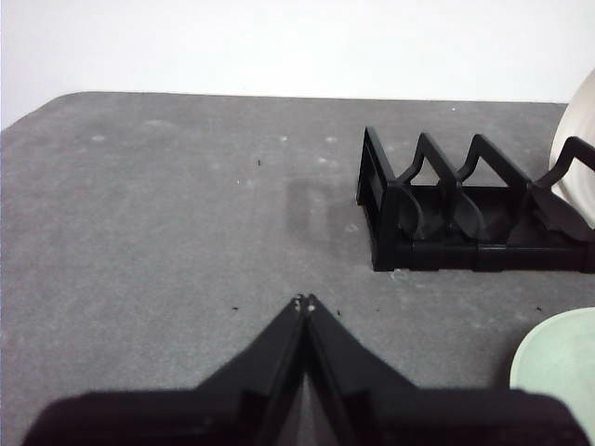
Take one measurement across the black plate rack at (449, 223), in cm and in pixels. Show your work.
Physical size ≈ 19.0 cm
Opposite edges: (357, 199), (563, 200)
Apparent size = sqrt((563 - 357)^2 + (200 - 199)^2) = 206 px
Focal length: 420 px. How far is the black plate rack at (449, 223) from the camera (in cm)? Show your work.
Distance from the camera = focal length * physical size / apparent size = 420 * 19.0 / 206 = 38.7 cm
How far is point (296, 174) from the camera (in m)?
0.48
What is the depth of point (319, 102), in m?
0.71
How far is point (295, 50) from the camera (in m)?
0.69
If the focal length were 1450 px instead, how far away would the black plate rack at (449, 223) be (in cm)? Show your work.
Distance from the camera = focal length * physical size / apparent size = 1450 * 19.0 / 206 = 133.7 cm
